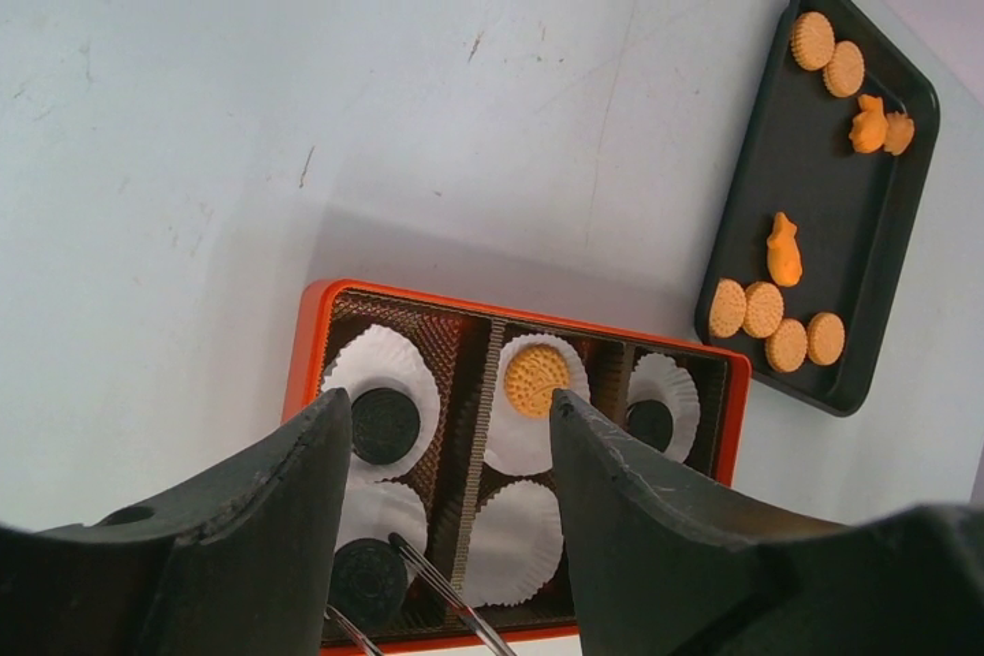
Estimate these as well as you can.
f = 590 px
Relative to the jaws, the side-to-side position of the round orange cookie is 0.058 metres to the right.
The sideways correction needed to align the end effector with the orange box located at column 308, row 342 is 0.076 metres to the left.
